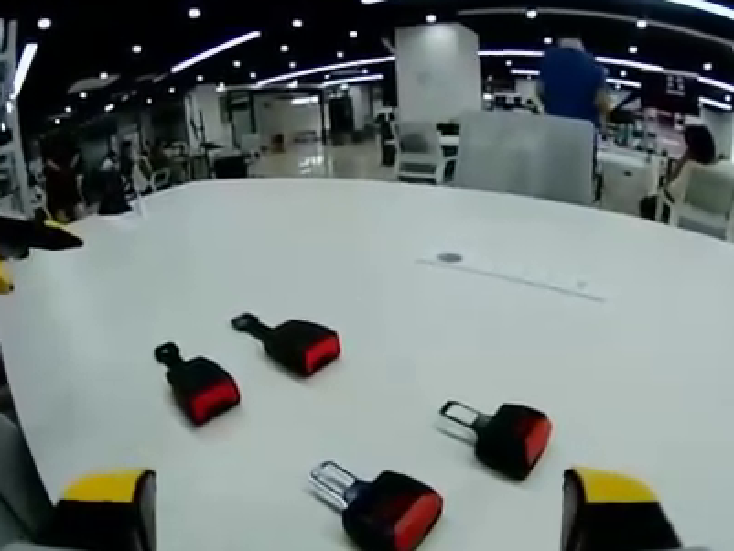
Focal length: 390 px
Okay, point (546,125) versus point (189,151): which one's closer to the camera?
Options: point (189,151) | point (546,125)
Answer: point (546,125)
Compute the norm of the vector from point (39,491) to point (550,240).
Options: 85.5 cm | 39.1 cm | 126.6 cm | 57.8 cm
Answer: 85.5 cm
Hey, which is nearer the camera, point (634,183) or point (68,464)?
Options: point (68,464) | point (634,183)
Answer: point (68,464)
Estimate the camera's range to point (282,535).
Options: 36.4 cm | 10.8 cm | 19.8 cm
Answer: 19.8 cm
